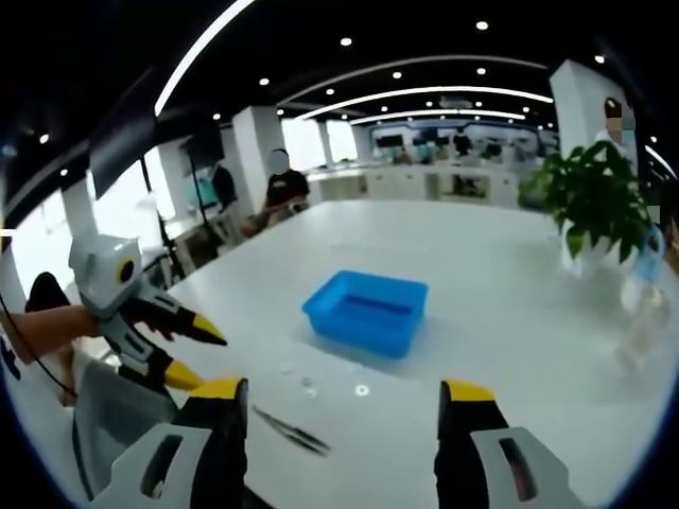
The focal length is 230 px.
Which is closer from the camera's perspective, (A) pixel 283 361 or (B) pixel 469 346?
(B) pixel 469 346

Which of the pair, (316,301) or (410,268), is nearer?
(316,301)

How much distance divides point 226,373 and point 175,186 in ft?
14.607

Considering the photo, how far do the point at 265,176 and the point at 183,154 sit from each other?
7.121ft

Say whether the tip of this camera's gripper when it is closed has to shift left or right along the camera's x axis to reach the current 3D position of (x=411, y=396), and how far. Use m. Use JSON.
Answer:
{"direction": "right", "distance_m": 0.079}

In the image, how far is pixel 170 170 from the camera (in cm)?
294.9

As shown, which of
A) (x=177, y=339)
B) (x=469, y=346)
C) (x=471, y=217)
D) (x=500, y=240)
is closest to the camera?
(x=469, y=346)

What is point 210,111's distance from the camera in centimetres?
272.1

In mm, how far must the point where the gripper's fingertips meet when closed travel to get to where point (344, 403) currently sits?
151

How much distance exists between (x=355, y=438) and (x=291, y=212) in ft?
6.947

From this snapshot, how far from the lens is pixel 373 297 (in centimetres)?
40.1

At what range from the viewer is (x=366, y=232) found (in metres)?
0.730

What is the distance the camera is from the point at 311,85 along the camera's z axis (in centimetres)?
293.8

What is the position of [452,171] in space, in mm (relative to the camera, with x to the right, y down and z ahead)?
(1356, -1239, 2323)

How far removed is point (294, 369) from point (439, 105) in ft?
20.273

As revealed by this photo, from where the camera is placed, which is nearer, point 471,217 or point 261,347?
point 261,347

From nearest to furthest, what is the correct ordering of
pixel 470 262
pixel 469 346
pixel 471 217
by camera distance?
pixel 469 346 < pixel 470 262 < pixel 471 217

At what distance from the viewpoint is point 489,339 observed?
10.76 inches

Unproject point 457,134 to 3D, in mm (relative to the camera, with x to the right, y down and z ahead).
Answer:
(2777, -3314, 4123)

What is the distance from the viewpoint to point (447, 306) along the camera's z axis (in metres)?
0.358

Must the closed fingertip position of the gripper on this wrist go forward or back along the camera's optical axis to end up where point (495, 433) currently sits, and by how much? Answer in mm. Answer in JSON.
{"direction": "back", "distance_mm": 80}

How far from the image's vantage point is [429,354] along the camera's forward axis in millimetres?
281

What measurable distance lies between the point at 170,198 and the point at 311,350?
442.8 centimetres

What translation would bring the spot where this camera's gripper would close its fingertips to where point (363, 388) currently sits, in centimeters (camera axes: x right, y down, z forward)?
(2.3, 8.6, 13.0)

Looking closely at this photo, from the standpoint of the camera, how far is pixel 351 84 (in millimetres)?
3299

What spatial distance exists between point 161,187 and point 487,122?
23.410 ft

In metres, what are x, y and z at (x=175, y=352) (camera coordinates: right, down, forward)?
(-0.342, 0.166, 0.346)
